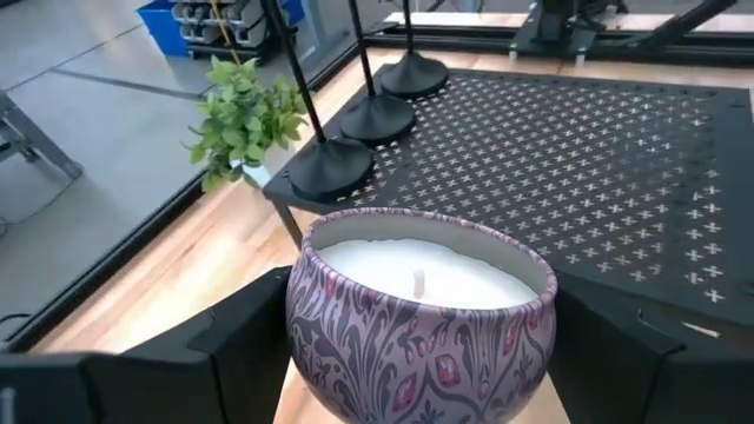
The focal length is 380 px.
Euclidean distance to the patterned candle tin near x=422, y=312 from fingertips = 0.042 metres
